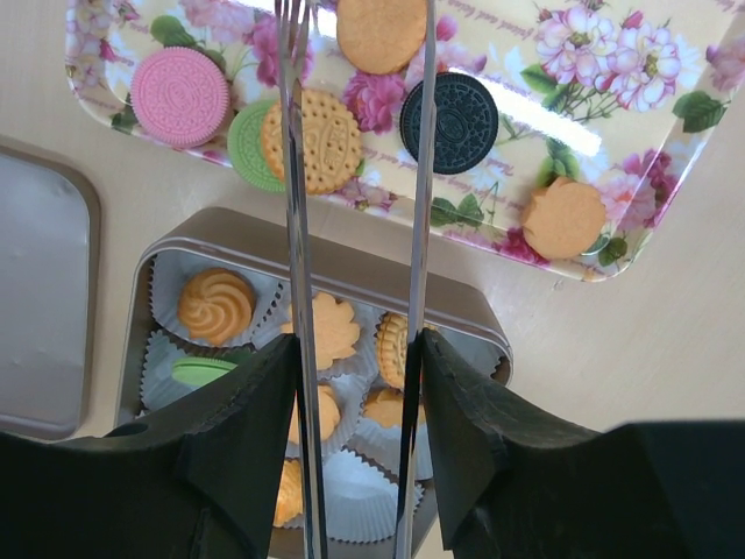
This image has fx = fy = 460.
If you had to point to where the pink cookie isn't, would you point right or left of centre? right
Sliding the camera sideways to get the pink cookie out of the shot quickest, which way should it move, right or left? right
